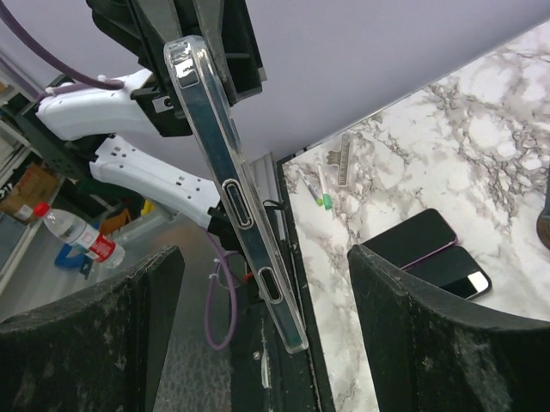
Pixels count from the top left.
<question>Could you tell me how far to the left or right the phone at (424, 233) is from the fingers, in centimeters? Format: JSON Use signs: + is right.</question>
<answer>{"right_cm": 21.2}</answer>
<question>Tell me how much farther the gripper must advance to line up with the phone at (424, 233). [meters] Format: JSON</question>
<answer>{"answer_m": 0.192}</answer>
